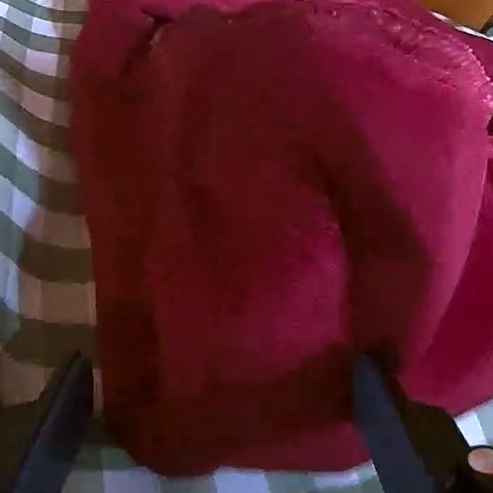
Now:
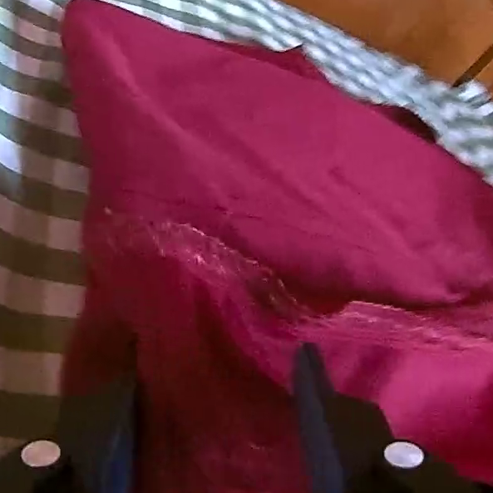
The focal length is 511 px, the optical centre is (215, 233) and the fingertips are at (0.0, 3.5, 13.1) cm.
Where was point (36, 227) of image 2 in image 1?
[68, 164]
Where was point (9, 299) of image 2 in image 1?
[46, 234]
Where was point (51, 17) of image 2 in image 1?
out of view
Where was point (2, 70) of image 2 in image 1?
[24, 33]
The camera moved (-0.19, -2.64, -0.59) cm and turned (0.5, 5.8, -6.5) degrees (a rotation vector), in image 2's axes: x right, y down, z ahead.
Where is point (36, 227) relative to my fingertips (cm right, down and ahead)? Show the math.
Same point in image 1: (68, 164)
Lens distortion: small
With the camera's turn undone = (68, 164) rotated by (-0.5, -5.8, 6.5) degrees = (19, 147)
Disparity in y = 147 - 227 = -80 px
Pixels from centre = 147 - 233 = -86 px
Depth = (focal length × move down - pixels from centre × move ahead) / disparity = (511 × (-2.64) - (-86) × (-0.59)) / (-80) = (-1349.04 - 50.74) / (-80) = -1399.78 / (-80) = 17.5 cm
Right of the camera ≈ -6.4 cm
Down from the camera ≈ -0.2 cm
From the fingertips = (right, down, depth) - fingertips = (-6.4, -0.2, 17.5) - (0.0, 3.5, 13.1) = (-6.4, -3.7, 4.4) cm
Between the fingers? no
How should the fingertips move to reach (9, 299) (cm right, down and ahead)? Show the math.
Same point in image 1: (46, 234)
Lens distortion: significant, but it mostly cancels in the depth
With the camera's turn undone = (46, 234) rotated by (-0.5, -5.8, 6.5) degrees = (-13, 216)
Disparity in y = 216 - 299 = -83 px
Pixels from centre = 216 - 233 = -17 px
Depth = (focal length × move down - pixels from centre × move ahead) / disparity = (511 × (-2.64) - (-17) × (-0.59)) / (-83) = (-1349.04 - 10.03) / (-83) = -1359.07 / (-83) = 16.4 cm
Right of the camera ≈ -7.1 cm
Down from the camera ≈ 2.3 cm
From the fingertips = (right, down, depth) - fingertips = (-7.1, 2.3, 16.4) - (0.0, 3.5, 13.1) = (-7.1, -1.2, 3.3) cm
Between the fingers? no
